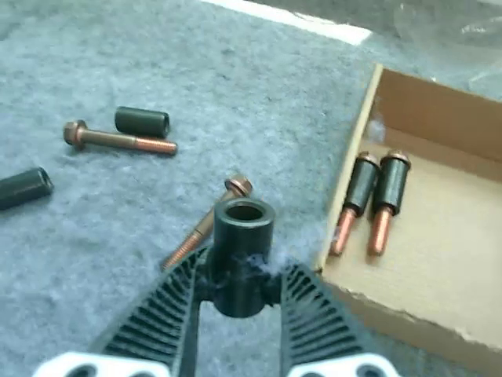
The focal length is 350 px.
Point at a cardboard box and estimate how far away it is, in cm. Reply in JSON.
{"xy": [431, 294], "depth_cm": 21.1}
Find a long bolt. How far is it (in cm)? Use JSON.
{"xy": [77, 135], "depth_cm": 24.0}
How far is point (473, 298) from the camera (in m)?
0.210
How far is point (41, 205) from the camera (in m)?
0.225
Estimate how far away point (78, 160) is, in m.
0.243
